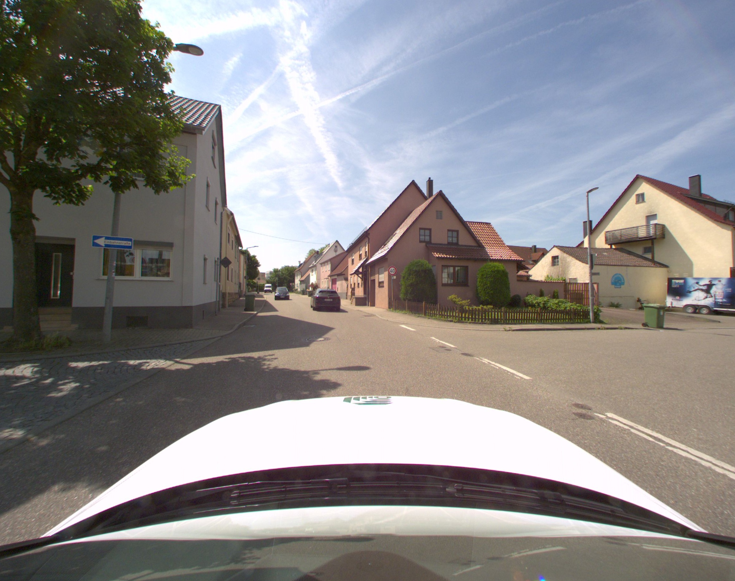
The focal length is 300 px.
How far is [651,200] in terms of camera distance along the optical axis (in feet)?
86.5

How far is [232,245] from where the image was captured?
89.8 feet

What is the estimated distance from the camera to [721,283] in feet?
68.5

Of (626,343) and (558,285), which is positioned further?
(558,285)

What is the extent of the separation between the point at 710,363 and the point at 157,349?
12535 mm

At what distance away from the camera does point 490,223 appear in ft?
78.5

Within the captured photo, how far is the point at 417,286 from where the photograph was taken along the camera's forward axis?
57.3ft

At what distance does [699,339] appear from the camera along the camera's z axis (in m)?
10.2

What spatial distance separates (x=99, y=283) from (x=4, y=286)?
6.73ft

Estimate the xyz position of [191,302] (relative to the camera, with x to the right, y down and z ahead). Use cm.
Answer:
(-591, 41, 984)

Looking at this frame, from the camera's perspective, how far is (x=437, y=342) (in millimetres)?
8599

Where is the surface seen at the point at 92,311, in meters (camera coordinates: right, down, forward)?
(-8.31, 0.63, 8.81)

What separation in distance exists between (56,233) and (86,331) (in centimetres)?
297

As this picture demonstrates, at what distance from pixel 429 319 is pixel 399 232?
9845 millimetres

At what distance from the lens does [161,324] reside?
948 centimetres

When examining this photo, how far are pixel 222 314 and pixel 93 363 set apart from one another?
10741 mm

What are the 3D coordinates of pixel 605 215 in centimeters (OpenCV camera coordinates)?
(2344, -728, 2936)

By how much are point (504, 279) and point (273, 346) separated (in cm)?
1488

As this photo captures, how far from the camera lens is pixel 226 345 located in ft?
26.1

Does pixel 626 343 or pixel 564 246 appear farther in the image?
pixel 564 246

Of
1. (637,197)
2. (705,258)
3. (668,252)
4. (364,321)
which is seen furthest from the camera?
(637,197)

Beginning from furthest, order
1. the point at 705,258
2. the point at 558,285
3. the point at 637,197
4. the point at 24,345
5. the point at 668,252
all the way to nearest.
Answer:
the point at 637,197 > the point at 668,252 > the point at 705,258 > the point at 558,285 > the point at 24,345

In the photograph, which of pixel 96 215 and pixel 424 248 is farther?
pixel 424 248
